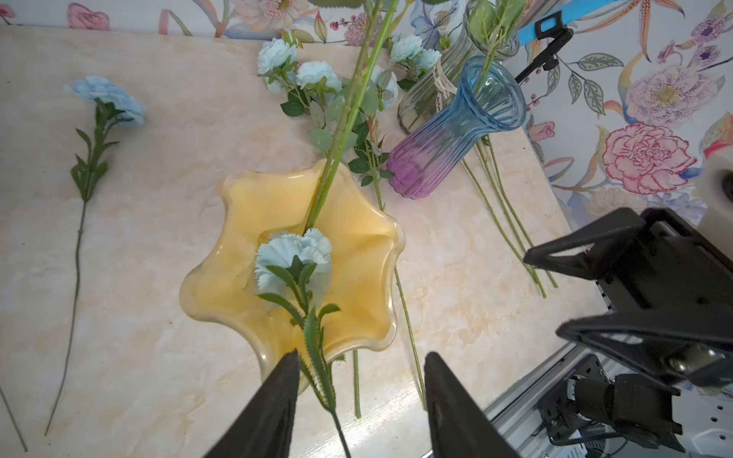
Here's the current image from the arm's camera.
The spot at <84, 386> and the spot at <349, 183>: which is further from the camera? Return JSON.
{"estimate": "spot at <84, 386>"}
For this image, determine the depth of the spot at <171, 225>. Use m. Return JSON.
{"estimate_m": 0.342}
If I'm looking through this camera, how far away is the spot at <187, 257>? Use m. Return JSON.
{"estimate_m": 0.338}
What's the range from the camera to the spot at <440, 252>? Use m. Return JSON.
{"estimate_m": 0.487}
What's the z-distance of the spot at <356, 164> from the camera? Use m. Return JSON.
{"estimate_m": 0.463}
